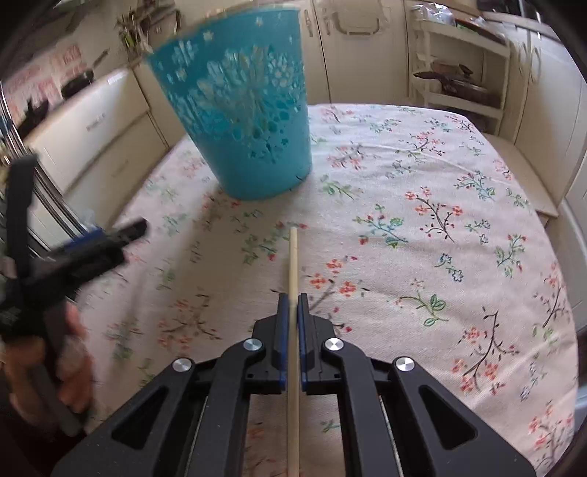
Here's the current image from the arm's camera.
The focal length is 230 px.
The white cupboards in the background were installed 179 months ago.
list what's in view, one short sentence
There's a thin wooden stick, a teal bucket, a floral tablecloth, two black grippers and part of a hand.
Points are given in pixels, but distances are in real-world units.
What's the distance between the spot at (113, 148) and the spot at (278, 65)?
around 129.4 centimeters
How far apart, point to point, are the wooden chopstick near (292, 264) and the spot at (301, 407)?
around 8.7 centimeters
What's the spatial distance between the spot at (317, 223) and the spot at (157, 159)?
around 150.1 centimeters
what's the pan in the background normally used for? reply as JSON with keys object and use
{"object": "pan", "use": "cooking food"}
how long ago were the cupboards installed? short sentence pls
The cupboards were installed 179 months ago.
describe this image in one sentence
A black gripper holds a thin wooden stick over a table with a floral cloth, with a teal bucket behind it and a second gripper held in a hand at the left.
